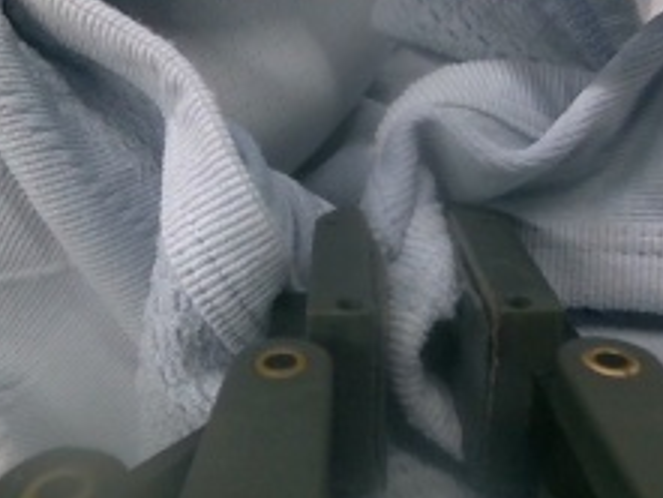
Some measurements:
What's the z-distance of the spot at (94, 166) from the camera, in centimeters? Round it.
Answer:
The camera is 9 centimeters from the spot at (94, 166).
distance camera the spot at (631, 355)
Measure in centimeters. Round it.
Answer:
7 centimeters.
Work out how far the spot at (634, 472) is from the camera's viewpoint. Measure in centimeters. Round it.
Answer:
That's 5 centimeters.
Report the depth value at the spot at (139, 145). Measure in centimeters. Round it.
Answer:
Approximately 9 centimeters.
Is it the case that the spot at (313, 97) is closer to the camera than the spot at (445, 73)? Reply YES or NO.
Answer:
NO
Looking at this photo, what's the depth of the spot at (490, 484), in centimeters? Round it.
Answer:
8 centimeters or so.
